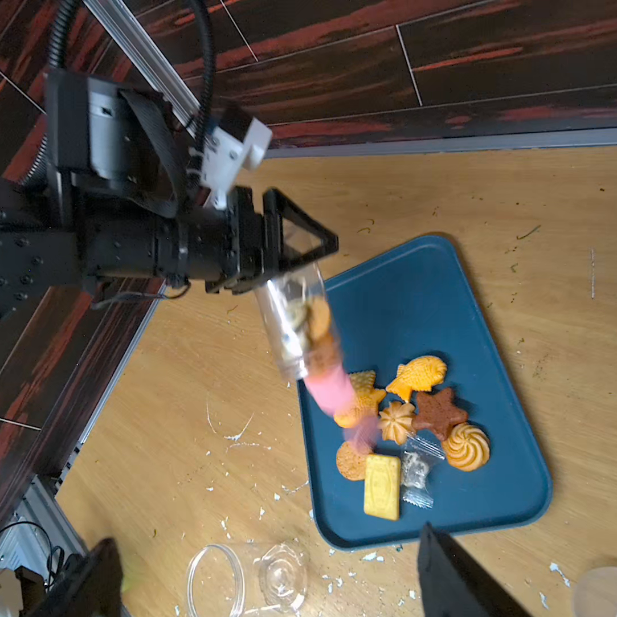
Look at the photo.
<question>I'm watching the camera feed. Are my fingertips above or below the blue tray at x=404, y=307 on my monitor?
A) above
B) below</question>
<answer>B)</answer>
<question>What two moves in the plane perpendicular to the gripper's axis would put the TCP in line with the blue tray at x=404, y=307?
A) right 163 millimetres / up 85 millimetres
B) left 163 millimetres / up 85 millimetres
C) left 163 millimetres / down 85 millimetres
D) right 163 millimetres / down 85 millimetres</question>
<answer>D)</answer>
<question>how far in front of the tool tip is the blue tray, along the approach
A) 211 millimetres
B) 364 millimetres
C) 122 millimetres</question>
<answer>B)</answer>
